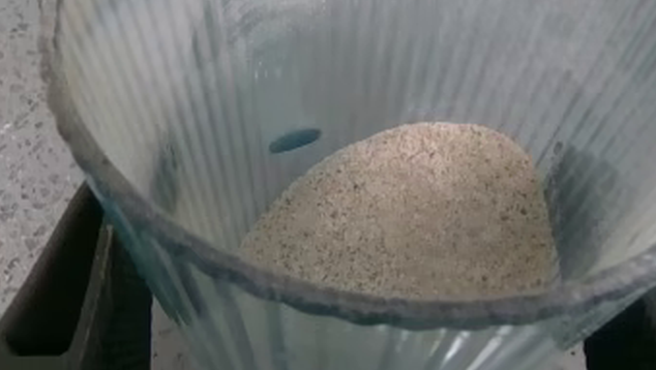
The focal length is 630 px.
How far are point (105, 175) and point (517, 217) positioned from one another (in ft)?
0.423

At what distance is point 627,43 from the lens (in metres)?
0.106

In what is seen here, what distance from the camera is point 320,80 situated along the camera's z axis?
0.491ft

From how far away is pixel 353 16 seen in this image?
0.138 m

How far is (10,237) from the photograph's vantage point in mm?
178

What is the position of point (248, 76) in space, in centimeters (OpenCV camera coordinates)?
(-1.7, -2.4, 13.6)

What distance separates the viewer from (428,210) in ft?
0.560

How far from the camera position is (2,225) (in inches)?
7.07

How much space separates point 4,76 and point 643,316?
7.92 inches

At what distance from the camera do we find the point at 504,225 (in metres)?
0.169

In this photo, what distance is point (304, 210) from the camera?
169 mm

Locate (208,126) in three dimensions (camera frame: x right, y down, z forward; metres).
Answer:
(-0.026, -0.012, 0.133)

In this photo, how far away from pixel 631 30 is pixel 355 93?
0.067 m

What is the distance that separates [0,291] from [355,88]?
113 mm

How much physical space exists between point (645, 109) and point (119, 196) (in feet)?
0.272

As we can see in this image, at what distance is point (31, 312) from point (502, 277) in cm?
11.8

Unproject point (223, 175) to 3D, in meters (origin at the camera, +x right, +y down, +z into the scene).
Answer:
(-0.024, -0.002, 0.145)

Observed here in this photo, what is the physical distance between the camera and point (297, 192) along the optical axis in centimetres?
17.0
